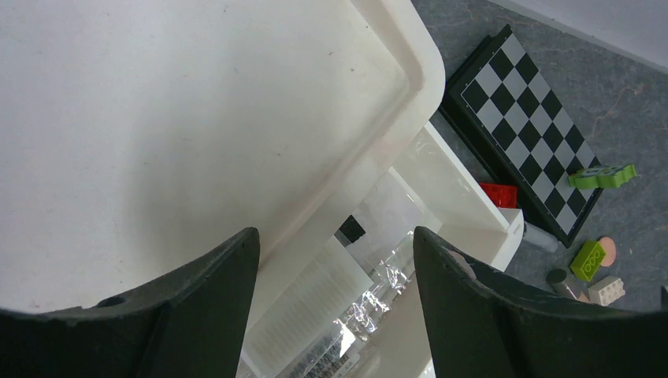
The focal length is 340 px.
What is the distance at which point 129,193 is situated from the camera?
134 millimetres

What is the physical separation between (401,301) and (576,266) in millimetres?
466

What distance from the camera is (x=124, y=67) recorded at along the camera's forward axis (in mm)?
134

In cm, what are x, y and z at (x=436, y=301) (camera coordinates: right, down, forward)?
(3.2, 3.7, 11.3)

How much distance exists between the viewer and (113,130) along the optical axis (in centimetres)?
13.2

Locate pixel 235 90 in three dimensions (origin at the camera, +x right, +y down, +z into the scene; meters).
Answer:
(-0.046, -0.044, 0.150)

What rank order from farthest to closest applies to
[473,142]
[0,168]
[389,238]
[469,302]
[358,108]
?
[473,142] > [389,238] > [358,108] > [0,168] > [469,302]

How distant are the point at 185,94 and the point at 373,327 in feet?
0.666

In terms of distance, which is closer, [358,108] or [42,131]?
[42,131]

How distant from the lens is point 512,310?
0.210 feet

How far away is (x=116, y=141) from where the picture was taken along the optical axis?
133mm

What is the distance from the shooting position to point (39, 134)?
0.404 ft

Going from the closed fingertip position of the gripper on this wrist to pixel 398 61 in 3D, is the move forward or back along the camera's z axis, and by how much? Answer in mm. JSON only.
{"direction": "forward", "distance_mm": 28}

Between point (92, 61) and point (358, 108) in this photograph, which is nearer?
point (92, 61)

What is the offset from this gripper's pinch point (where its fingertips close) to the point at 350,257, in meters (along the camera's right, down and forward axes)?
(0.010, 0.028, 0.086)

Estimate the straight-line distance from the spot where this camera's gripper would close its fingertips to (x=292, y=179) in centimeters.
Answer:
3.2

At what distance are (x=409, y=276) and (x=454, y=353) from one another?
17.5cm

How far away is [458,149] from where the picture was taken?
1.622 ft

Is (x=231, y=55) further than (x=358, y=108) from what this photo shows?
No

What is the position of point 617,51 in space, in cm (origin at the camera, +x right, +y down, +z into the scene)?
(53.1, -26.4, 64.2)

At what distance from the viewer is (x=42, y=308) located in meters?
0.123

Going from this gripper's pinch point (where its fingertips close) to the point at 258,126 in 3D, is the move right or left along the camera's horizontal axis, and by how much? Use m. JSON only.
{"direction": "left", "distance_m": 0.034}

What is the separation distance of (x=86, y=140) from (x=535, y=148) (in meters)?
0.538

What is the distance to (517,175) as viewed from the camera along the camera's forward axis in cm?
48.6

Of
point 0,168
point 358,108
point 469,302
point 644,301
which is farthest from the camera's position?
point 644,301

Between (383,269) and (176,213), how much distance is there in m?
0.161

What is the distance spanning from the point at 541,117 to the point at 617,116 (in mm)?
261
